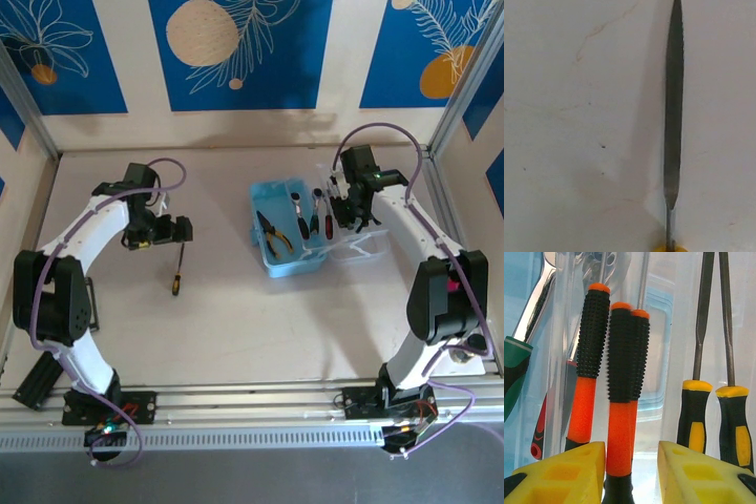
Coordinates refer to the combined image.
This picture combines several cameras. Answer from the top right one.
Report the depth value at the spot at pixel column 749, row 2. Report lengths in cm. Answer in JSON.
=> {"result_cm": 16.9}
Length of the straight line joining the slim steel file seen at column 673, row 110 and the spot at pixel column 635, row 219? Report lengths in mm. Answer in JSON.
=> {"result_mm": 52}
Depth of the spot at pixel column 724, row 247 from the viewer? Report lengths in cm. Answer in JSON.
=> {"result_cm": 19.3}
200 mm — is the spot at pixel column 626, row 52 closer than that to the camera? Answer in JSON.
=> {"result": true}
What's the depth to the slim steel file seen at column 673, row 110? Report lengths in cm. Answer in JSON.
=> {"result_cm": 17.5}
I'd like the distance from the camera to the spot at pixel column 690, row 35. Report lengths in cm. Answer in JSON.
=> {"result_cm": 16.9}
